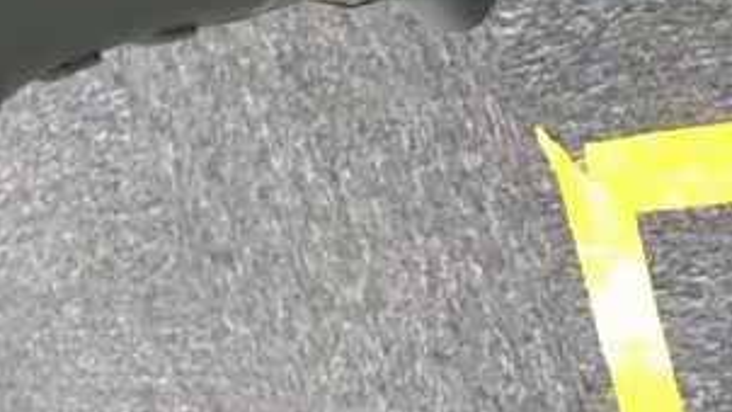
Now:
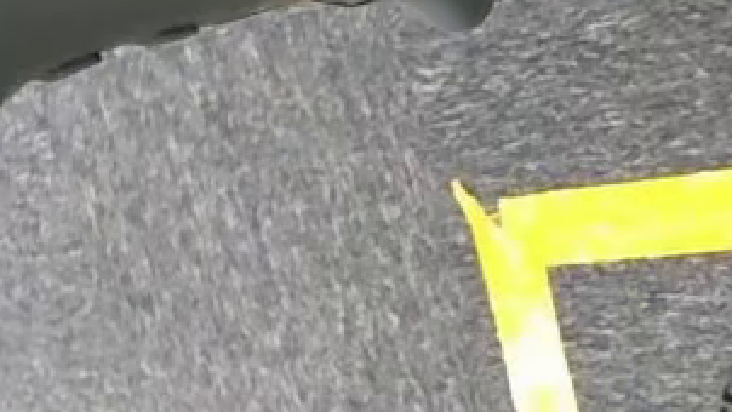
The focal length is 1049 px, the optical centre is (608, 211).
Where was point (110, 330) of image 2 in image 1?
[192, 286]
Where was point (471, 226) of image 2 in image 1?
[556, 173]
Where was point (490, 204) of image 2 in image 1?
[576, 150]
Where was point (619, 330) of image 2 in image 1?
[713, 277]
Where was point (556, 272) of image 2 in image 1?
[646, 219]
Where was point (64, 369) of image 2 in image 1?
[148, 326]
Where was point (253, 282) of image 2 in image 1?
[333, 235]
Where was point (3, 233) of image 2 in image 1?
[85, 192]
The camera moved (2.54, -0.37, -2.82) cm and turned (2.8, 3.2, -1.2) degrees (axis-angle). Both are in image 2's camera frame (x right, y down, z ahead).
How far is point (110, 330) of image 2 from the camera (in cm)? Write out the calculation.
Match in image 1: (192, 286)
Lens distortion: small
Corrected for the turn = (192, 286) rotated by (-2.8, -3.2, 1.2) degrees = (118, 331)
Shift in x = 118 - 110 = 8 px, too small to triangulate
Depth ≈ 115.2 cm
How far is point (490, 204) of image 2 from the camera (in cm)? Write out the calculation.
Match in image 1: (576, 150)
Lens distortion: small
Corrected for the turn = (576, 150) rotated by (-2.8, -3.2, 1.2) degrees = (518, 200)
Shift in x = 518 - 490 = 28 px
Pixels from centre = 518 - 608 = -90 px
Depth = (focal length × move right - pixels from centre × move ahead) / shift = (1049 × 2.54 - (-90) × (-2.82)) / 28 = (2664.46 - 253.8) / 28 = 2410.66 / 28 = 86.1 cm
